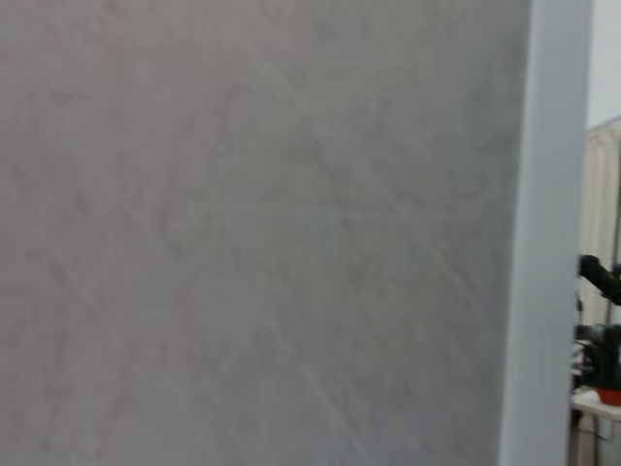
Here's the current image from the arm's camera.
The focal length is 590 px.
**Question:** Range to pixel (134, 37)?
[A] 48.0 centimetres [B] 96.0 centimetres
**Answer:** A

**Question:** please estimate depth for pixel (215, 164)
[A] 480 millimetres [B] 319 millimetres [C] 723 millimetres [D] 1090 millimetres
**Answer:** A

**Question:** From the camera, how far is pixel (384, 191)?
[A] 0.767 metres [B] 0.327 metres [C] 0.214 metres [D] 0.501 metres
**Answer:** D

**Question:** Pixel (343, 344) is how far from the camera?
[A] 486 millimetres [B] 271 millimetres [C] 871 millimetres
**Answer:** A

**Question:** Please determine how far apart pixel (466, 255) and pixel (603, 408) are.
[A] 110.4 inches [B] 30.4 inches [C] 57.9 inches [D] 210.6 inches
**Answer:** C

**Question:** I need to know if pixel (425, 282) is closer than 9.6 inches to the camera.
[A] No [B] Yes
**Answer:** A

